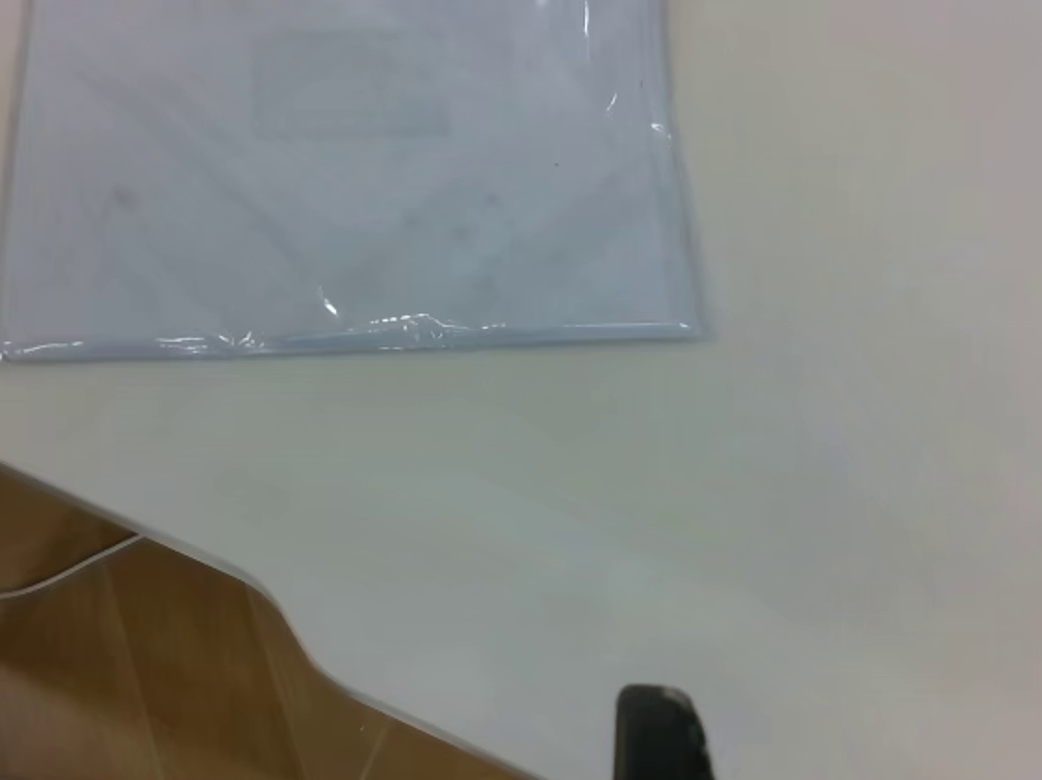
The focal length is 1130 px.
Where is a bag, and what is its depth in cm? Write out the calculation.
Position in the image: (342, 168)
Opposite edges: (6, 181), (682, 181)
Size in the image = 682 − 6 = 676 px
True size ≈ 31.8 cm
Depth = focal length × true size / size in the image = 1130 × 31.8 / 676 = 53.2 cm
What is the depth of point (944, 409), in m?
0.50
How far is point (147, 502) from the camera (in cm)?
47.6
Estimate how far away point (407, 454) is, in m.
0.48
